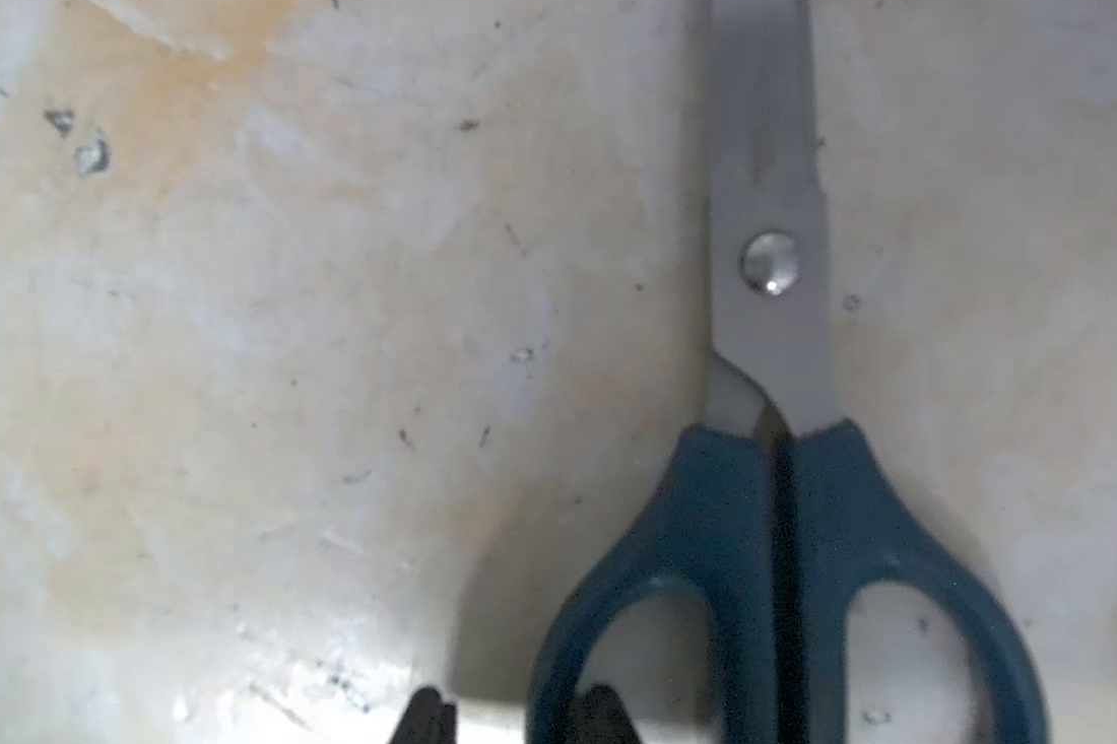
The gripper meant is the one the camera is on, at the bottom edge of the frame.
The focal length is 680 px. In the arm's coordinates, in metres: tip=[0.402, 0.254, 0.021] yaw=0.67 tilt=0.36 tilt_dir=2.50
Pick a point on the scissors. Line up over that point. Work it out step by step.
Scissors: pixel (769, 525)
Where the gripper would land: (492, 690)
Offset right in the picture ≈ 0.037 m
Offset up in the picture ≈ 0.028 m
Picture right, in the arm's axes = (cos(yaw), sin(yaw)) = (cos(0.67), sin(0.67)) = (0.784, 0.621)
Picture up, in the arm's axes = (-sin(yaw), cos(yaw)) = (-0.621, 0.784)
Move = offset right * picture right + offset up * picture up = 0.037 * (0.784, 0.621) + 0.028 * (-0.621, 0.784) = (0.012, 0.045) m
Target = tip + move = (0.402, 0.254) + (0.012, 0.045) = (0.414, 0.299) m
Length of the move = sqrt(0.012^2 + 0.045^2) = 0.047 m
Lined up before the move (within 0.02 m)? 0.047 >= 0.02, so no
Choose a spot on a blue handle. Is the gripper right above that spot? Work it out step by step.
Blue handle: pixel (863, 542)
Where the gripper would land: (492, 690)
Offset right in the picture ≈ 0.048 m
Offset up in the picture ≈ 0.027 m
Picture right, in the arm's axes = (cos(yaw), sin(yaw)) = (cos(0.67), sin(0.67)) = (0.784, 0.621)
Picture up, in the arm's axes = (-sin(yaw), cos(yaw)) = (-0.621, 0.784)
Move = offset right * picture right + offset up * picture up = 0.048 * (0.784, 0.621) + 0.027 * (-0.621, 0.784) = (0.021, 0.051) m
Target = tip + move = (0.402, 0.254) + (0.021, 0.051) = (0.423, 0.305) m
Length of the move = sqrt(0.021^2 + 0.051^2) = 0.055 m
Lined up (within 0.02 m)? 0.055 >= 0.02, so no
